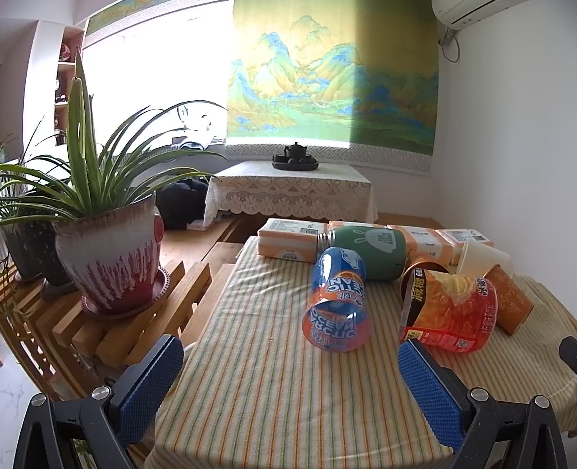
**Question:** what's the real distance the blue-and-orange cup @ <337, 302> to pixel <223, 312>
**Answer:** ~14.3 centimetres

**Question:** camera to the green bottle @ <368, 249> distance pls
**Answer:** ~33.3 centimetres

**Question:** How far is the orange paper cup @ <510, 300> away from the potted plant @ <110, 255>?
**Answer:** ~48.7 centimetres

